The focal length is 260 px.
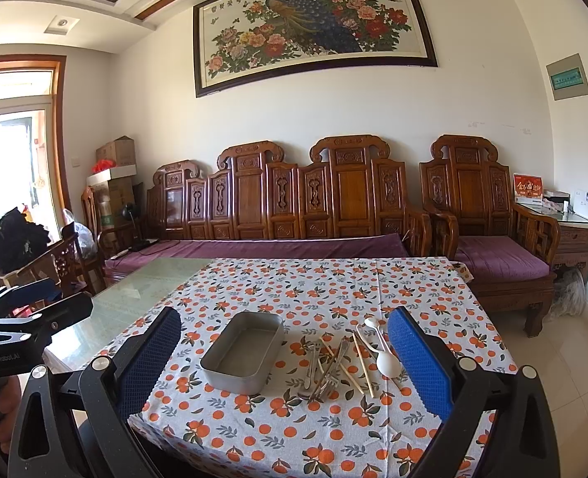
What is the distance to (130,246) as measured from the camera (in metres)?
1.814

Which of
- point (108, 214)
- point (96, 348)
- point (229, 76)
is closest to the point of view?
point (96, 348)

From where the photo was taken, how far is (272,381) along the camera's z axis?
0.441 meters

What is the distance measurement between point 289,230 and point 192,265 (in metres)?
0.782

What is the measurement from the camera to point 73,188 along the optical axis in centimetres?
166.3

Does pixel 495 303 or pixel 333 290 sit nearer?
pixel 333 290

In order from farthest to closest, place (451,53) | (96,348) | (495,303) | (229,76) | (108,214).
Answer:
(108,214)
(229,76)
(451,53)
(495,303)
(96,348)

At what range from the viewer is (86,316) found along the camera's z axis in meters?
0.129

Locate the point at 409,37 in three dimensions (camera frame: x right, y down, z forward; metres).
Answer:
(0.809, -1.382, 1.203)

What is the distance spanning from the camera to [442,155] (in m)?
1.393

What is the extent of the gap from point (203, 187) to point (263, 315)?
1.551 m

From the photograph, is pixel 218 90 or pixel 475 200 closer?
pixel 475 200

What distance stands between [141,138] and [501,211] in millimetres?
3022

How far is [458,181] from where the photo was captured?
1.369m

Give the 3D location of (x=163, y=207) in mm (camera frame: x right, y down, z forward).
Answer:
(-1139, -272, 2006)

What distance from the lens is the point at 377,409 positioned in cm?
34.7

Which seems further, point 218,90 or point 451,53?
point 218,90

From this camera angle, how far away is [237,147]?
5.718 ft

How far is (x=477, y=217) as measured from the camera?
1342 millimetres

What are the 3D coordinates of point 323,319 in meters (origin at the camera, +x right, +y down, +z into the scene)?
(0.076, 0.207, 0.633)

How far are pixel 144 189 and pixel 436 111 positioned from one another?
8.359 feet

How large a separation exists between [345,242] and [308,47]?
1.370m

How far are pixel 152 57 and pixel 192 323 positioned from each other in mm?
2474
